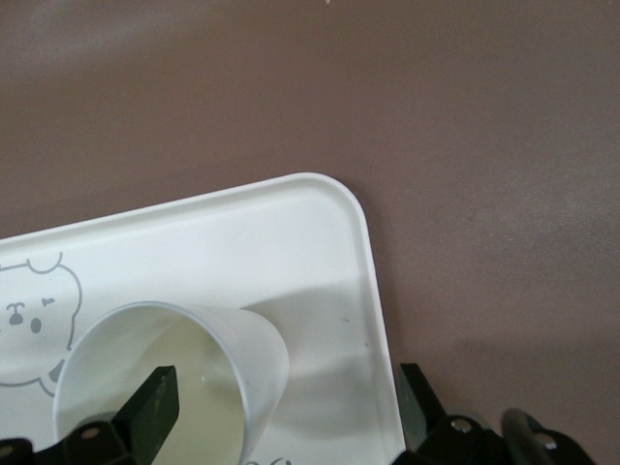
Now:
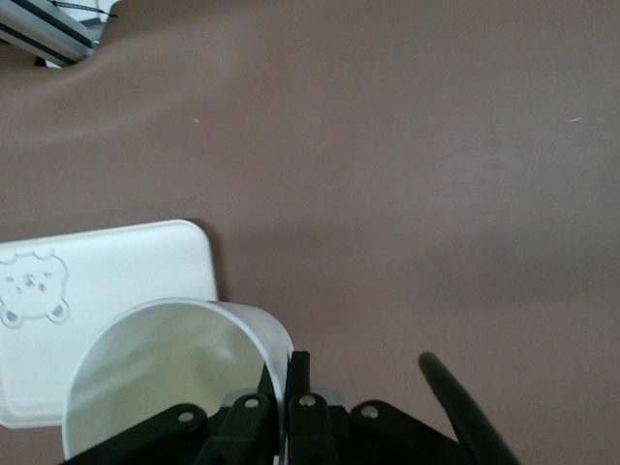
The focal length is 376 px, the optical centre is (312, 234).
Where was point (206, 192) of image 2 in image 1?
[350, 122]
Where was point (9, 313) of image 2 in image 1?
out of view
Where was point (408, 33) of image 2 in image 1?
out of view
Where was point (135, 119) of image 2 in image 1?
[214, 15]
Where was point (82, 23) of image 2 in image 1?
out of view
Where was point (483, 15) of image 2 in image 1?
out of view
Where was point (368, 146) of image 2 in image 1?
out of view
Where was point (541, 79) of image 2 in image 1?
out of view
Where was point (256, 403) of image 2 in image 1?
on the gripper
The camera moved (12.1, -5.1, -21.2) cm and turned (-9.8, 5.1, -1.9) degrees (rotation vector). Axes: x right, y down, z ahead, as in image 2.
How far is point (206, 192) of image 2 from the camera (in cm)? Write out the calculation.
In image 1: (350, 122)
Lens distortion: small
Corrected for the turn = (350, 122) rotated by (9.8, -5.1, 1.9) degrees = (323, 49)
Disparity in y = 49 − 192 = -143 px
Pixels from centre = 49 − 234 = -185 px
Depth = (focal length × move down − pixels from centre × move ahead) ÷ disparity = (376 × (-5.1) − (-185) × (-21.2)) ÷ (-143) = (-1917.6 − 3922) ÷ (-143) = -5839.6 ÷ (-143) = 40.8 cm
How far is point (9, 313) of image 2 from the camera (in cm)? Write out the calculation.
In image 1: out of view, so can't triangulate
Depth ≈ 44.7 cm
